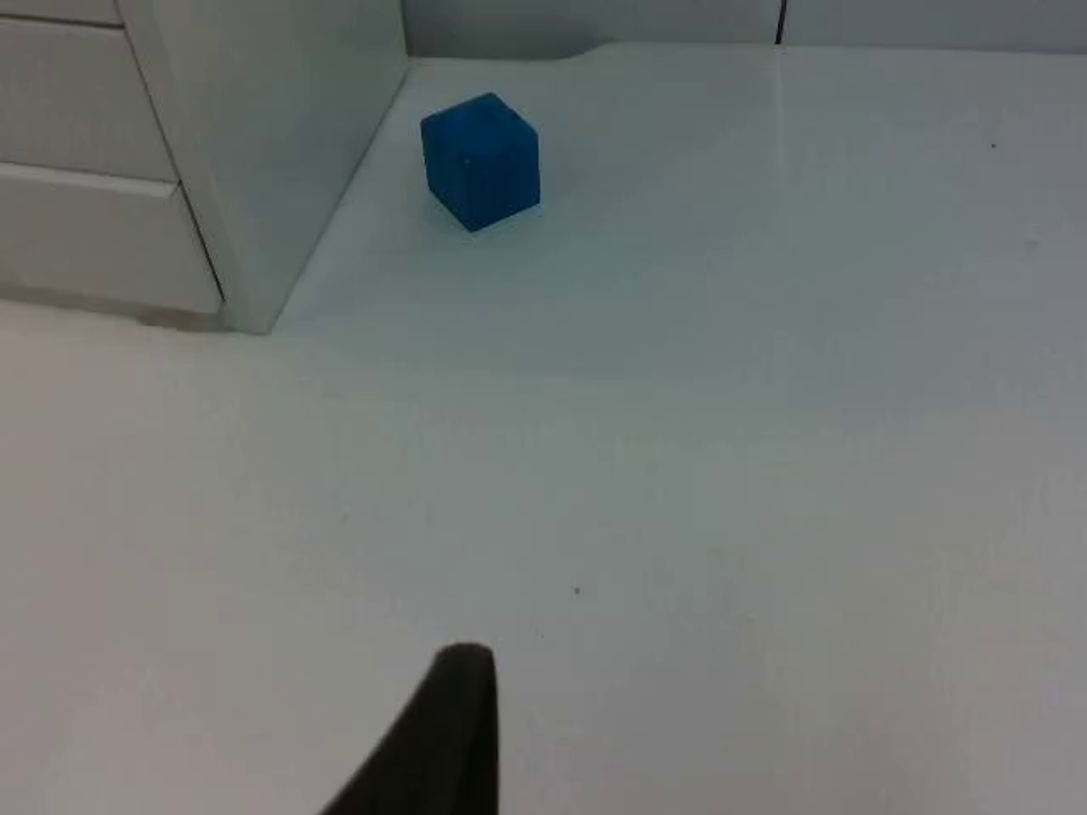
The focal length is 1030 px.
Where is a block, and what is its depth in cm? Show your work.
Location: (483, 162)
Opposite edges: (460, 104), (506, 217)
Span in pixels = √((506 − 460)² + (217 − 104)²) = 122 px
Actual span ≈ 6.9 cm
Depth = focal length × actual span / span in pixels = 1030 × 6.9 / 122 = 58.3 cm
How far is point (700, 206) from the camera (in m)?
0.60
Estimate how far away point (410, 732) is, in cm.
9.6
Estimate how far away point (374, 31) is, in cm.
64.8
